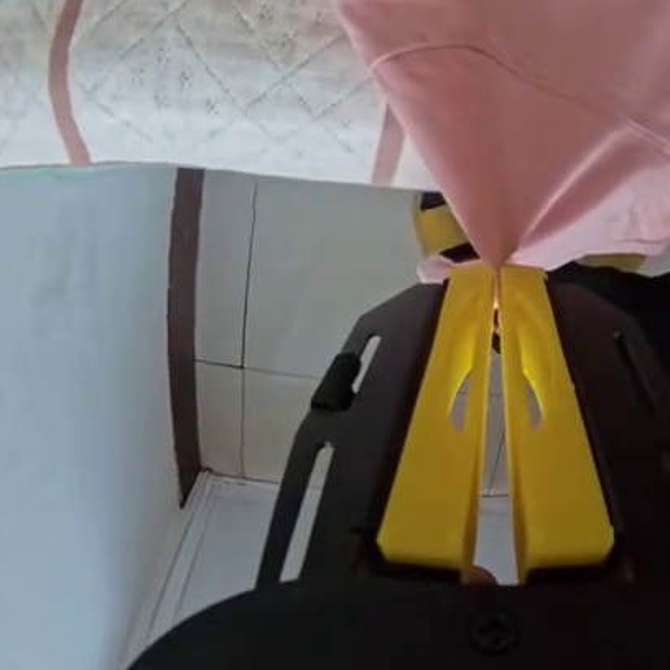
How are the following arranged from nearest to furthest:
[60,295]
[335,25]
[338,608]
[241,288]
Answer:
[338,608] → [335,25] → [60,295] → [241,288]

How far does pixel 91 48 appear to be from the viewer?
22.4 centimetres

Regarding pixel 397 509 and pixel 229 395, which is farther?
pixel 229 395

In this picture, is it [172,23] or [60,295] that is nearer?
[172,23]

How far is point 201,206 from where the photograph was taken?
1172 millimetres

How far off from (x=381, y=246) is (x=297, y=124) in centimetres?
90.7

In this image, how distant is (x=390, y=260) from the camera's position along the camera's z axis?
1.146 meters

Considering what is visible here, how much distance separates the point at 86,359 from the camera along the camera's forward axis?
0.741 metres

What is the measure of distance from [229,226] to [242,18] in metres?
0.992

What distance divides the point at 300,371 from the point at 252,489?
42.3 centimetres

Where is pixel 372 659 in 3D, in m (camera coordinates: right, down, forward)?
(0.002, 0.040, 0.050)

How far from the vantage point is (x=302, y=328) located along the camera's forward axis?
1.238 meters

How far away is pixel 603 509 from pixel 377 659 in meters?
0.040

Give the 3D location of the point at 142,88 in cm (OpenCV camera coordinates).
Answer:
(-11.9, -13.3, 23.6)

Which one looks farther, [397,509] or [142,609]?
[142,609]

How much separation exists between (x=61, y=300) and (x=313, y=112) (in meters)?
0.561

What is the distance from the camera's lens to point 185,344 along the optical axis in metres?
1.237

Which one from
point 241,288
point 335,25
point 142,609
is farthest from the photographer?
point 241,288

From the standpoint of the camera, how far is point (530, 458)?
2.80 inches

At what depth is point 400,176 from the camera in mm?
281

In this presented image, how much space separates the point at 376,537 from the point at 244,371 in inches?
49.72

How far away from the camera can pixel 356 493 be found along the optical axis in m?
0.073

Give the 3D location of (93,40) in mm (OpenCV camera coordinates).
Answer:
(-153, -159, 222)
